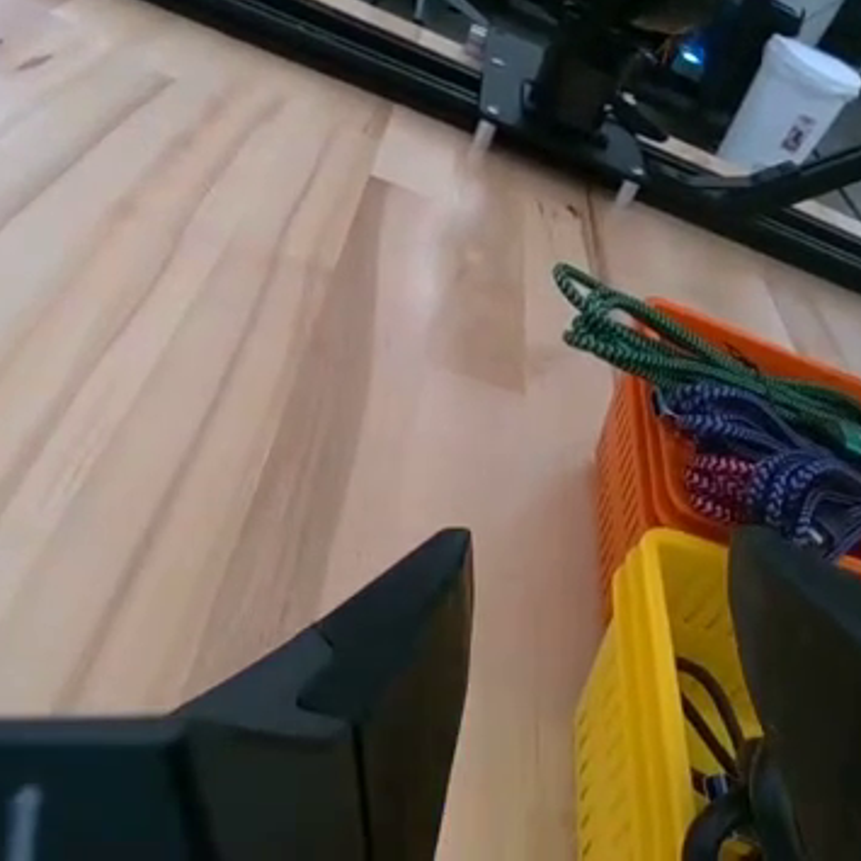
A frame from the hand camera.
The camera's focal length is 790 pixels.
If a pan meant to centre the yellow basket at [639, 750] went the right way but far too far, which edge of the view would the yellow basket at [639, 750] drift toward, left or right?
left
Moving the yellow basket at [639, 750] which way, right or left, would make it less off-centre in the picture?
left
